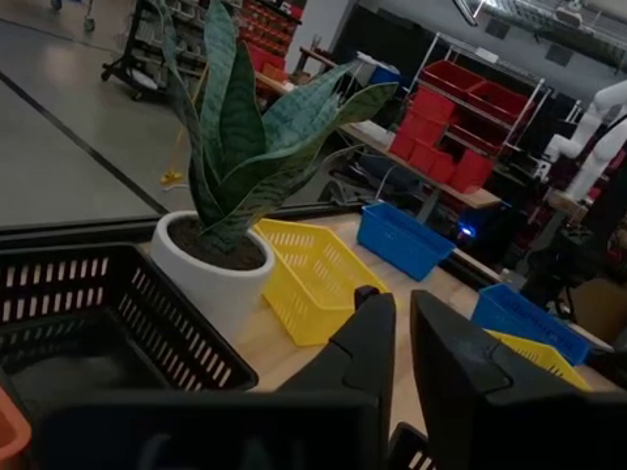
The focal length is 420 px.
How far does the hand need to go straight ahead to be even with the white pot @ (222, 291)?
Looks like 0.172 m.
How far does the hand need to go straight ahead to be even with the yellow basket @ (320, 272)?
Looks like 0.376 m.
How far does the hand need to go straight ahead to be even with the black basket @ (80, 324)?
Looks like 0.156 m.
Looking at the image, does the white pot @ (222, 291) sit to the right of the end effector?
no
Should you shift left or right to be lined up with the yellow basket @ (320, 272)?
From what I can see, left.
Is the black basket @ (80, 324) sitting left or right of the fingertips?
The answer is left.
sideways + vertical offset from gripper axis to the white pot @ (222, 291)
Aligning the claw with the white pot @ (222, 291) in the gripper's frame takes 0.114 m to the left and 0.082 m down.
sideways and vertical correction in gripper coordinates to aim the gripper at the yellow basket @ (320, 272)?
You'd move 0.070 m to the left and 0.160 m down.
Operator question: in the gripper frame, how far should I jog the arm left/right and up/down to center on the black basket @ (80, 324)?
The sideways and vertical offset from the gripper's axis to the black basket @ (80, 324) is 0.211 m to the left and 0.100 m down.
